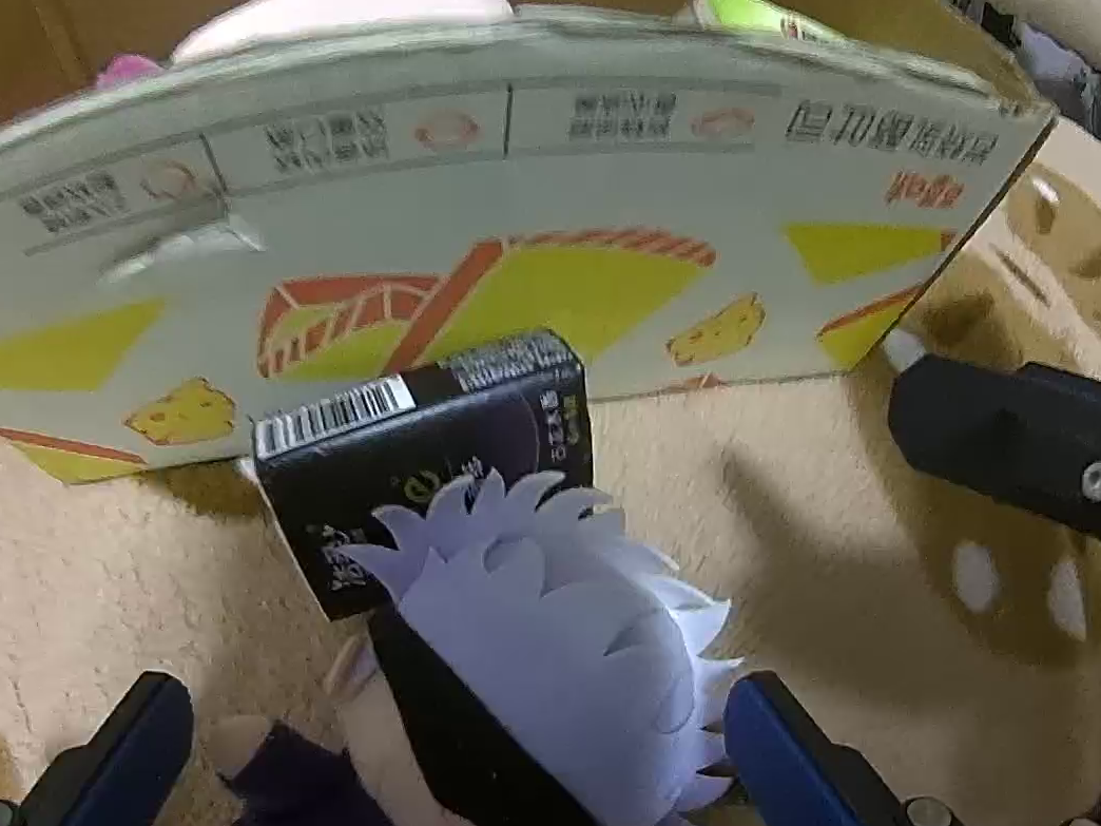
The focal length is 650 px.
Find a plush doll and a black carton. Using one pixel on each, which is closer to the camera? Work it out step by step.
Plush doll: pixel (529, 700), depth ≈ 9.6 cm
Black carton: pixel (500, 406), depth ≈ 11.9 cm
Comparison: 9.6 < 11.9
Closer: plush doll
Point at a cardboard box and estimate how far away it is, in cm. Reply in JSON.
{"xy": [126, 272], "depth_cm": 9.2}
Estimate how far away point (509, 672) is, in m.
0.098
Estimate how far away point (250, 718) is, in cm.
10.6
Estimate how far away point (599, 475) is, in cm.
16.2
